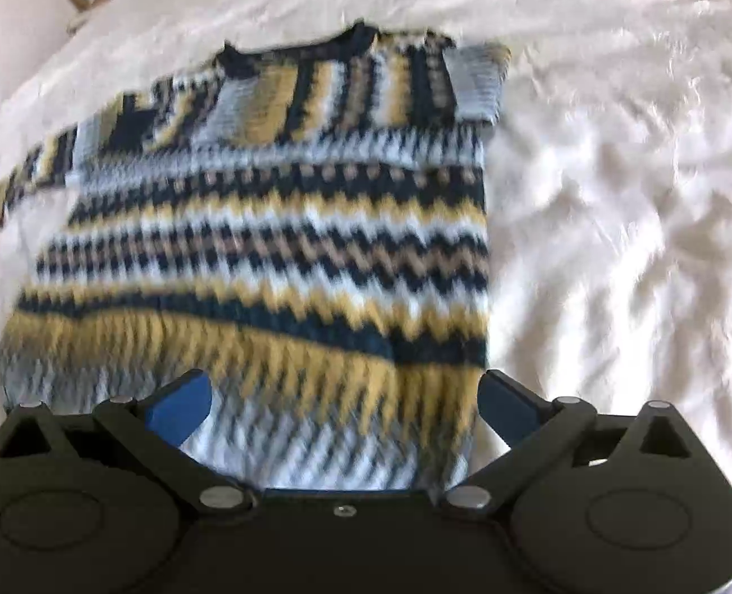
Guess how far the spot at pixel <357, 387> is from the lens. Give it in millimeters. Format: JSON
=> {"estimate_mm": 219}
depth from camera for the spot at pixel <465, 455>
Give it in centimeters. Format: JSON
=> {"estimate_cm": 19.5}
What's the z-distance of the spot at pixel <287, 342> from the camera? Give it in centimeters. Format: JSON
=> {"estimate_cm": 23.3}
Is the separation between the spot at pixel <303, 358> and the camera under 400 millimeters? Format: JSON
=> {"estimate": true}
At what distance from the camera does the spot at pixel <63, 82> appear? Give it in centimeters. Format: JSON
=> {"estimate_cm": 56.3}
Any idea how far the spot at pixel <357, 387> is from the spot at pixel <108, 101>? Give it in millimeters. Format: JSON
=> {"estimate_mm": 527}
